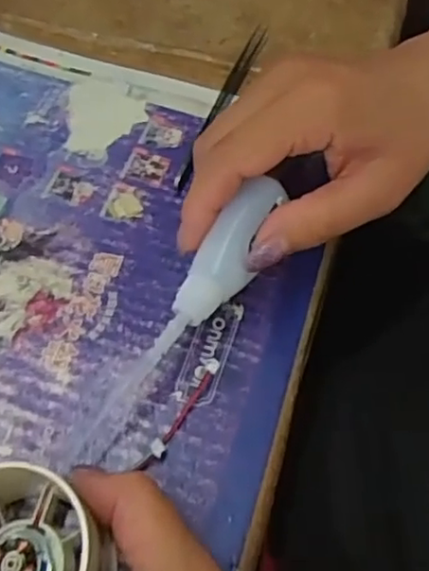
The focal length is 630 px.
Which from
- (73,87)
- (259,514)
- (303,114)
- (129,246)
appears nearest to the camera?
(303,114)

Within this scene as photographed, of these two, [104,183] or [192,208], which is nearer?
[192,208]

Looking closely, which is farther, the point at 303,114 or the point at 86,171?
the point at 86,171

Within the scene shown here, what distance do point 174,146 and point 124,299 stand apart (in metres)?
0.090

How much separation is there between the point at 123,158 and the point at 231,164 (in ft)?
0.336

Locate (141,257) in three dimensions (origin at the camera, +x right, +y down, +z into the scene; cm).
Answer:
(-3.4, -1.4, 29.6)

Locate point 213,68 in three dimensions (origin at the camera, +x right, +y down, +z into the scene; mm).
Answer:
(-1, -125, 349)

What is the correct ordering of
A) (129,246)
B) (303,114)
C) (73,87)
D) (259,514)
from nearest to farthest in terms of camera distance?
(303,114) → (259,514) → (129,246) → (73,87)

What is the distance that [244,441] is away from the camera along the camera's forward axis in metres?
0.261

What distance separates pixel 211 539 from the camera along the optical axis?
0.245 meters

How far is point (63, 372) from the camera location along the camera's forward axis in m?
0.269

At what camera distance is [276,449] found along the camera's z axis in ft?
0.865

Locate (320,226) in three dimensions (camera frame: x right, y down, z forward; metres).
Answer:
(0.041, -0.024, 0.247)

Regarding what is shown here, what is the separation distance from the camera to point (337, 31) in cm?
37.0

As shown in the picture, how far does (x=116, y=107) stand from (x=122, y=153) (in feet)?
0.115

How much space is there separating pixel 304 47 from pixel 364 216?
0.166m

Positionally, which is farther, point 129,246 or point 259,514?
point 129,246

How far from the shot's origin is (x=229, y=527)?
0.813ft

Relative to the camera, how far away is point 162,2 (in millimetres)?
372

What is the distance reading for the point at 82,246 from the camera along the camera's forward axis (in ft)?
0.973

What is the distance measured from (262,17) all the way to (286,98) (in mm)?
170

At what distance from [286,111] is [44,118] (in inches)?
6.18

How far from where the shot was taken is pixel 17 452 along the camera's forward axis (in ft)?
0.842
